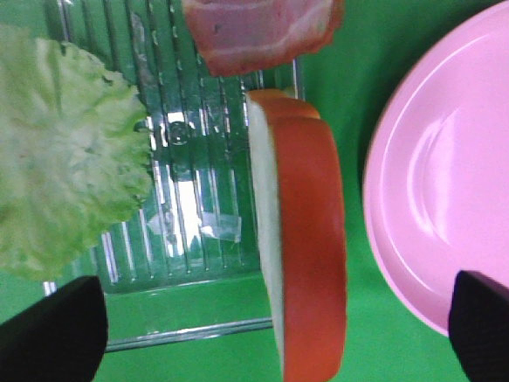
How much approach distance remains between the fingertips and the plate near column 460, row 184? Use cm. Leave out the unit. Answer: 14.5
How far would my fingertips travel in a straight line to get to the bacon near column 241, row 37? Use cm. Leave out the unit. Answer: 15.9
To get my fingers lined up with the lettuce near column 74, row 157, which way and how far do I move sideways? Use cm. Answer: left: 10.6
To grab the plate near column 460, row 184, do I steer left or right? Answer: right
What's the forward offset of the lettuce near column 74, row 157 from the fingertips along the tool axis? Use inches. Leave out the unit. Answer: 4.8
